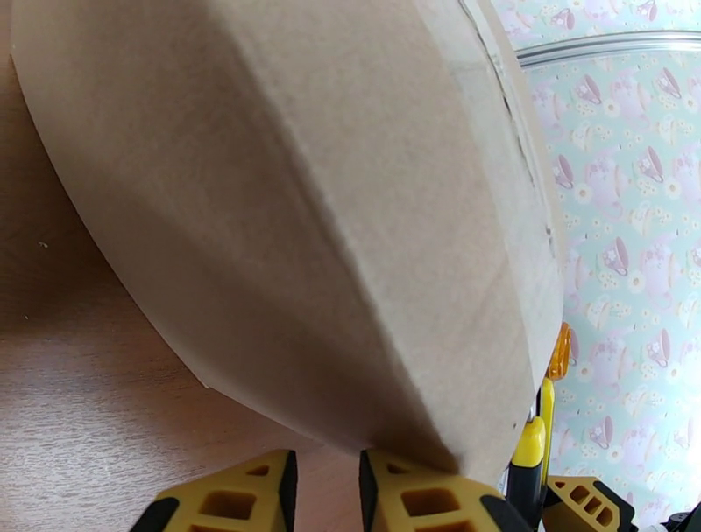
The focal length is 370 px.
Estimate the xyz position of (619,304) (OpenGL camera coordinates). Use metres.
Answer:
(0.508, -0.050, -0.492)

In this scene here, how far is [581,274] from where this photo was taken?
54.9cm

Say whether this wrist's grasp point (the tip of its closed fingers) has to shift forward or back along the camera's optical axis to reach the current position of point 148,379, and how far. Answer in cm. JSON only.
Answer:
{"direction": "forward", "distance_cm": 8.3}

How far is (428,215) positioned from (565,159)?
694 mm

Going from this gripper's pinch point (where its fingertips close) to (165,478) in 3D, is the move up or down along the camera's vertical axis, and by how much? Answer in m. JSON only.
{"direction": "down", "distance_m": 0.069}

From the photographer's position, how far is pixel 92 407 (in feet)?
0.488

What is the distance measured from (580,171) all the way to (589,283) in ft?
0.679

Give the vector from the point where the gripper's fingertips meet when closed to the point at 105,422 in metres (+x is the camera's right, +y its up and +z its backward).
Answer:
(-0.120, -0.028, -0.063)

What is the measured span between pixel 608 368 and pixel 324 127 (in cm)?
70.0

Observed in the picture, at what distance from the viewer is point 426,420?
60mm

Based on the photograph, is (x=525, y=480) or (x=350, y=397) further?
(x=525, y=480)

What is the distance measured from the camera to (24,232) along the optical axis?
0.127 metres

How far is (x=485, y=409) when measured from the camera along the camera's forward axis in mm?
71

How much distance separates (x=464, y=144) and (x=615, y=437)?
0.721 m

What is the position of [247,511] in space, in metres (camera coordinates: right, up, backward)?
(-0.019, -0.052, -0.068)

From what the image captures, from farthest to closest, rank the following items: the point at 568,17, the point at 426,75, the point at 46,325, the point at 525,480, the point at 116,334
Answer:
the point at 568,17
the point at 116,334
the point at 46,325
the point at 525,480
the point at 426,75

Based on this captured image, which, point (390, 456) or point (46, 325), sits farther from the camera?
point (46, 325)

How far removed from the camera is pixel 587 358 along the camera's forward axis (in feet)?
1.745

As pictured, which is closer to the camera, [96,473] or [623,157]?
[96,473]

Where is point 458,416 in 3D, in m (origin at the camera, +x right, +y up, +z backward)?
(0.024, -0.027, -0.064)

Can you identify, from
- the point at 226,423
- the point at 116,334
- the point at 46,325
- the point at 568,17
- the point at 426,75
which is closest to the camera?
the point at 426,75

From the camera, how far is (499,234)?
0.070 meters

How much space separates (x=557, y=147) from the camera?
570 mm

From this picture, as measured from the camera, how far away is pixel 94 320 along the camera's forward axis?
0.154m

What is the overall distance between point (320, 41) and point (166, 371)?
0.184 metres

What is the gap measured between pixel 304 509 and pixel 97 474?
6.40 inches

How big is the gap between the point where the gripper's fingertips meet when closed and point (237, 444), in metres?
0.146
